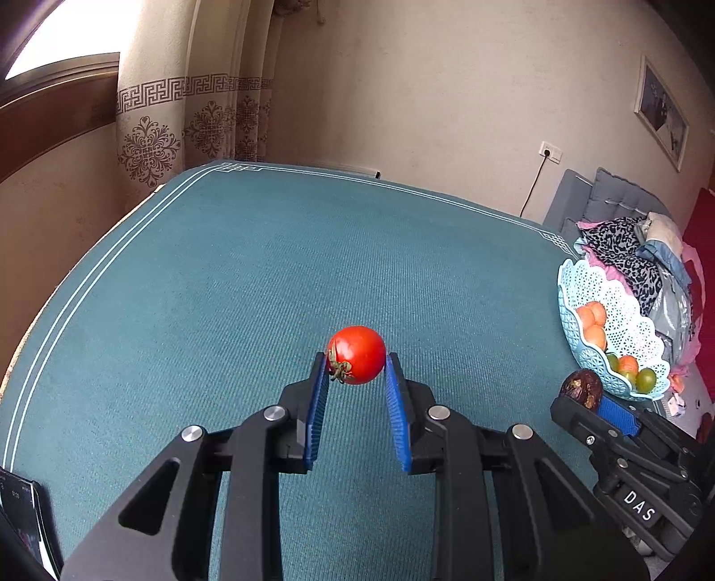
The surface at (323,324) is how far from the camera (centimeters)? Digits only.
21.0

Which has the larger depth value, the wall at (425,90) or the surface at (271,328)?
wall at (425,90)

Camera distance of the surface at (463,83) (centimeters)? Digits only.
98.2

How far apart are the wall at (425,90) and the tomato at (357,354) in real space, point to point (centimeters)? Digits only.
140.1

